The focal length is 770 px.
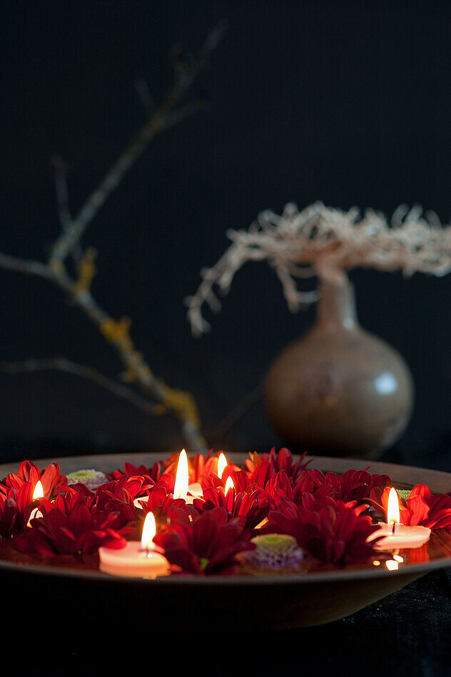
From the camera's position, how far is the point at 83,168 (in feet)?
5.50

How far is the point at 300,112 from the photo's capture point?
1656mm

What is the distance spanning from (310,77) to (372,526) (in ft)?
4.66

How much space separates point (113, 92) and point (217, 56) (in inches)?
9.4

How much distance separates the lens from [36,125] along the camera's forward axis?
1.68 m

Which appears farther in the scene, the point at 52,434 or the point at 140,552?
the point at 52,434

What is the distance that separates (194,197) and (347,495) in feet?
4.07

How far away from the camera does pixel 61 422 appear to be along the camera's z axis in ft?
5.63

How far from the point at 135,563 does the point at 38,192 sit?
4.63 ft

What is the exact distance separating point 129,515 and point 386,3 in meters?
1.51

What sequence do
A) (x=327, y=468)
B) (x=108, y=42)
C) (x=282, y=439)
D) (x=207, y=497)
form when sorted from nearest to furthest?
(x=207, y=497), (x=327, y=468), (x=282, y=439), (x=108, y=42)

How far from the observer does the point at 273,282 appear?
1.66m

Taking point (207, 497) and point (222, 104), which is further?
point (222, 104)

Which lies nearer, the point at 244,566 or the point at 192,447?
the point at 244,566

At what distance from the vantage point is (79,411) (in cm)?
172

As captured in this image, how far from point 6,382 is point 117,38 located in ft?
2.60

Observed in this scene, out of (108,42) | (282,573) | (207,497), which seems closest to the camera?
(282,573)

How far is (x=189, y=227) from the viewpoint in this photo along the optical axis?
1.67 metres

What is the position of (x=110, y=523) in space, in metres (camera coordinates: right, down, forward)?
(-0.06, 0.10, 0.43)

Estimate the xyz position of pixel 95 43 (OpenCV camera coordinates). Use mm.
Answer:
(-283, -640, 1656)

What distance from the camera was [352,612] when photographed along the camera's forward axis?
419 millimetres

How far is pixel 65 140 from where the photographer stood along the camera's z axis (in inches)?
66.0

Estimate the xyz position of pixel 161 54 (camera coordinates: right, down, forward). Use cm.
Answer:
(-14, -62, 165)
